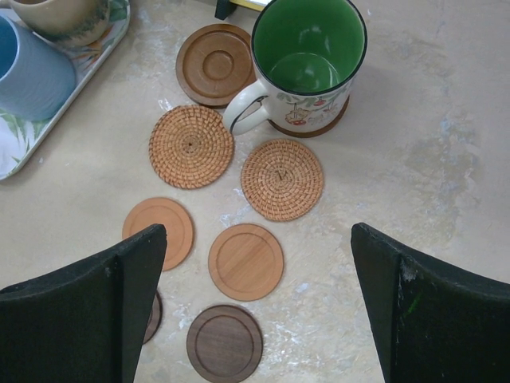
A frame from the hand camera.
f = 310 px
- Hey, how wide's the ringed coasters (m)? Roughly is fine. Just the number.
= 0.09
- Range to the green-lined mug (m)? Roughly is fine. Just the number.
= 0.35
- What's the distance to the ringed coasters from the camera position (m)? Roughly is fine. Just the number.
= 0.37
